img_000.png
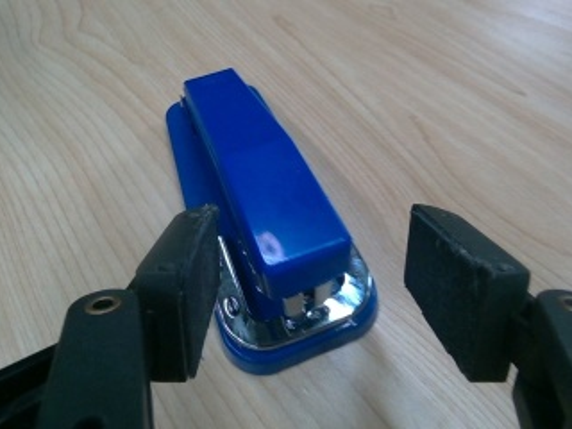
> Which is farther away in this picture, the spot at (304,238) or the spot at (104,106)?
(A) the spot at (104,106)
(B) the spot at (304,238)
A
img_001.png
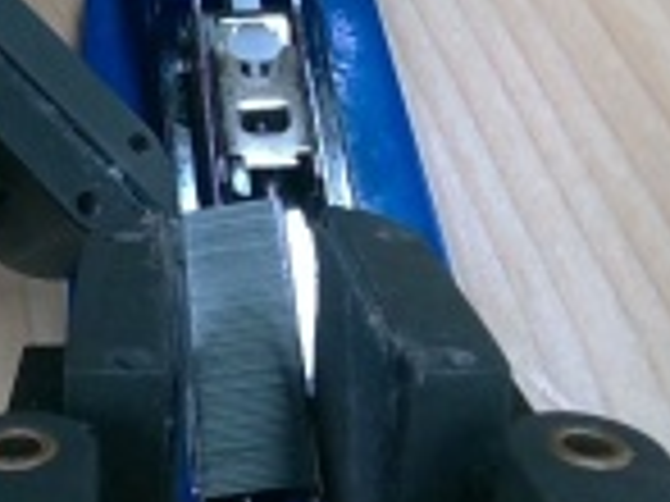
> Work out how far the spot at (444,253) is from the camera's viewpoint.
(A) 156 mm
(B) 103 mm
A
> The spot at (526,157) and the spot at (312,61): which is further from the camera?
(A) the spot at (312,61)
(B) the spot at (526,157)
B
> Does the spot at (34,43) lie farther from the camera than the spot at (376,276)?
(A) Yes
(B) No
A
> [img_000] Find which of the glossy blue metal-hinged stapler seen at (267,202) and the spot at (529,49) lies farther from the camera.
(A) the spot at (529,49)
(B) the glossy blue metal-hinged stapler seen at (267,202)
A
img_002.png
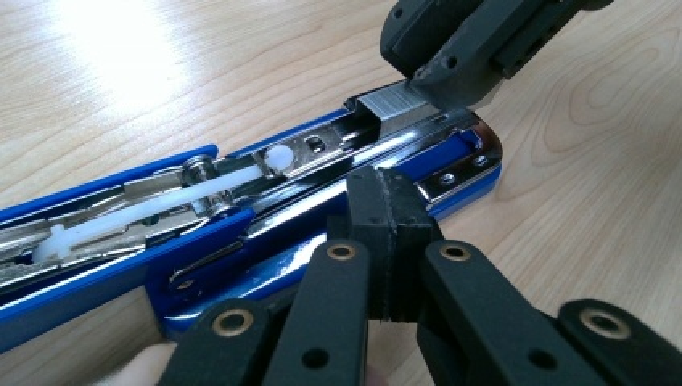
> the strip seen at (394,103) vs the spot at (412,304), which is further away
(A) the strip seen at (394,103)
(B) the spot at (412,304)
A
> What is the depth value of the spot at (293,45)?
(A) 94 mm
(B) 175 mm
B
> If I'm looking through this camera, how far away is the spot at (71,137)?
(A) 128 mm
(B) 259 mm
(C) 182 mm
A
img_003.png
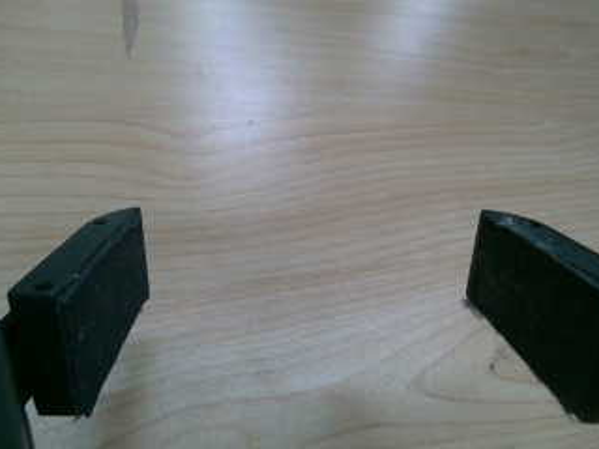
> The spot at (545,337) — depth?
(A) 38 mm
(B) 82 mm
B
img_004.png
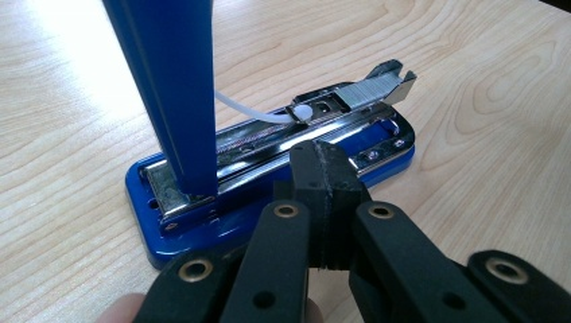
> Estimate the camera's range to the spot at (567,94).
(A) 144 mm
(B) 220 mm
B
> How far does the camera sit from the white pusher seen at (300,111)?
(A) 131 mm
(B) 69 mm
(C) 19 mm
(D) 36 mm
A
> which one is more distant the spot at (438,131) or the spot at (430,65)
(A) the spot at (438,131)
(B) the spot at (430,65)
B
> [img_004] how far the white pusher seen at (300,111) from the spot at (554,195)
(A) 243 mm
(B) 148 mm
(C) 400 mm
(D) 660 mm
B
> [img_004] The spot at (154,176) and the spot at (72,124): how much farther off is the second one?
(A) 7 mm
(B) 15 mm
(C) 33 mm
C
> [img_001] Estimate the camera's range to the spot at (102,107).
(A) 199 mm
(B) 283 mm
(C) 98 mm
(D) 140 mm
D
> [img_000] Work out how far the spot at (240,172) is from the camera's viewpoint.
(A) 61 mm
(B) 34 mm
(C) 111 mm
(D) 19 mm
C
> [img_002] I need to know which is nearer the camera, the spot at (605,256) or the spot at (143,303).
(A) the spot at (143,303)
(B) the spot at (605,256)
A
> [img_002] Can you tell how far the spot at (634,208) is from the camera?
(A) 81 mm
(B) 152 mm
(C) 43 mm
B
